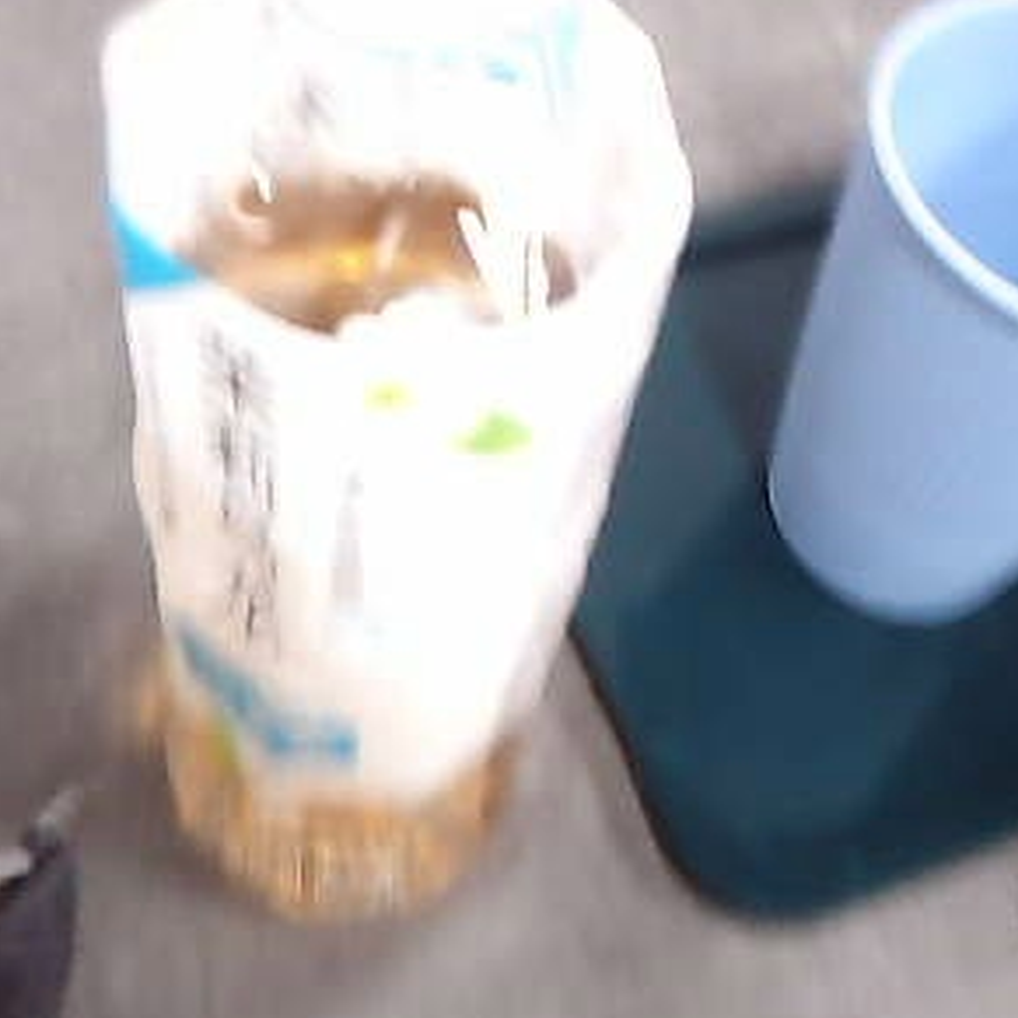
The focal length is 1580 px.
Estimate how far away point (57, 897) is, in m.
0.12
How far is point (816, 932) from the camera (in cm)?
30.5
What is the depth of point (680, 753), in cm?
31.6
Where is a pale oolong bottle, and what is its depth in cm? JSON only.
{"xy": [397, 159], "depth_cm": 15.2}
